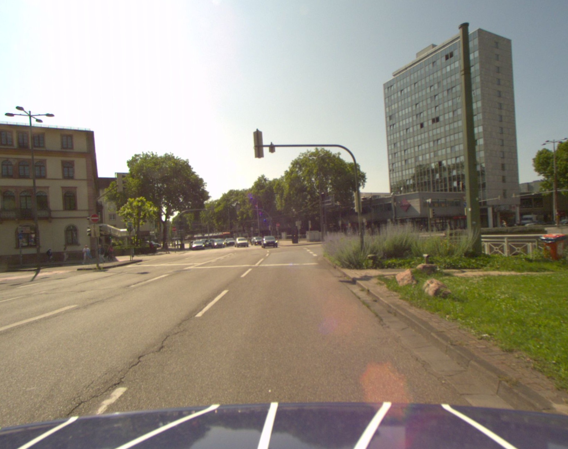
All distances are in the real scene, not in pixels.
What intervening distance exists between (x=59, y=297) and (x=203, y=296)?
5.33 meters

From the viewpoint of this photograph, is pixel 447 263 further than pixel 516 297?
Yes

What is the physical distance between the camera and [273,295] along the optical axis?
8.92 metres

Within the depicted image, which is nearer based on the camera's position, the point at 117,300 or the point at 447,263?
the point at 117,300

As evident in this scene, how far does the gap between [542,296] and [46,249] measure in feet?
149

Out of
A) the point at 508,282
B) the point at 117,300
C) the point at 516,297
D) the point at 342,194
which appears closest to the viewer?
the point at 516,297

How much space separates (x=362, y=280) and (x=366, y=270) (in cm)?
180

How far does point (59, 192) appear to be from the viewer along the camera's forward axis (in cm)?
3909

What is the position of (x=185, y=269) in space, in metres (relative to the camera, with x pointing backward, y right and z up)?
(-16.97, -5.07, -2.36)

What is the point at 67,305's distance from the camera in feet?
28.8

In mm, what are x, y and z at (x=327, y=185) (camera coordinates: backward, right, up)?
(-77396, 9931, 8842)

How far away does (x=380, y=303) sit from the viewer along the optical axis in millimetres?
7153

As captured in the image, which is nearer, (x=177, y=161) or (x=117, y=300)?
(x=117, y=300)

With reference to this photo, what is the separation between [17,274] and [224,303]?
23482mm

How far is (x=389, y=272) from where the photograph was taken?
11.4 metres

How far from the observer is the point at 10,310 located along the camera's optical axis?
8680 mm

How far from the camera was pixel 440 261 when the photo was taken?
1115 cm

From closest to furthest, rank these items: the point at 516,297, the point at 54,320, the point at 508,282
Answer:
the point at 516,297
the point at 54,320
the point at 508,282

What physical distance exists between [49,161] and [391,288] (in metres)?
44.0

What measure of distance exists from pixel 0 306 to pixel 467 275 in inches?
548

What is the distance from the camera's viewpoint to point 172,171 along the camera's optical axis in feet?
206

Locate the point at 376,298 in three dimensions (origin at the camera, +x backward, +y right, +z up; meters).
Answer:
(-7.68, 2.11, -1.71)

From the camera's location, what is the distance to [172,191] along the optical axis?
204ft
